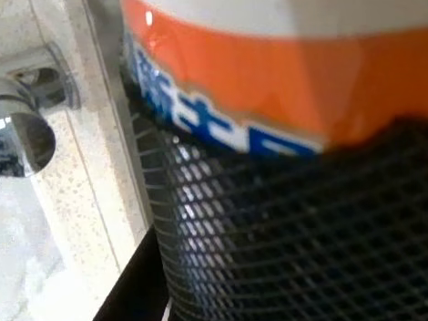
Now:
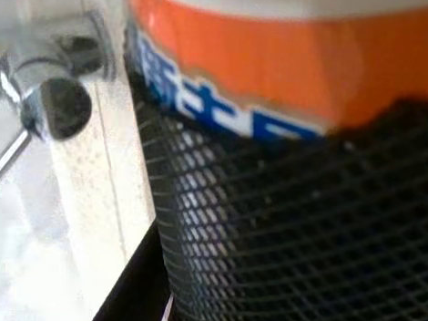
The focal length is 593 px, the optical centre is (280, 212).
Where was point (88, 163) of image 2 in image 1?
[71, 193]
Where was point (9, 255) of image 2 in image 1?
[6, 293]
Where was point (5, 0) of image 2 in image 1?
out of view
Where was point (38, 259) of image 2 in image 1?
[36, 293]
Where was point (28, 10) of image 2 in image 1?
out of view
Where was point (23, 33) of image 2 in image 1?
out of view
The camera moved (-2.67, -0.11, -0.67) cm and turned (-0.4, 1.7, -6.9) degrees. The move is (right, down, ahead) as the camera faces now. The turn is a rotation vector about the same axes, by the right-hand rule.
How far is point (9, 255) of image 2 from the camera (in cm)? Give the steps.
In image 1: (6, 293)
Lens distortion: small
With the camera's turn undone = (6, 293) rotated by (0.4, -1.7, 6.9) degrees = (-23, 255)
Shift in x = -23 - 9 = -32 px
Pixels from centre = -23 - 280 = -303 px
Depth = (focal length * move right - pixels from centre * move ahead) / shift = (593 * (-2.67) - (-303) * (-0.67)) / (-32) = (-1583.31 - 203.01) / (-32) = -1786.32 / (-32) = 55.8 cm
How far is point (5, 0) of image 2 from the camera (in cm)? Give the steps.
In image 1: out of view, so can't triangulate
Depth by eye ≈ 42.7 cm
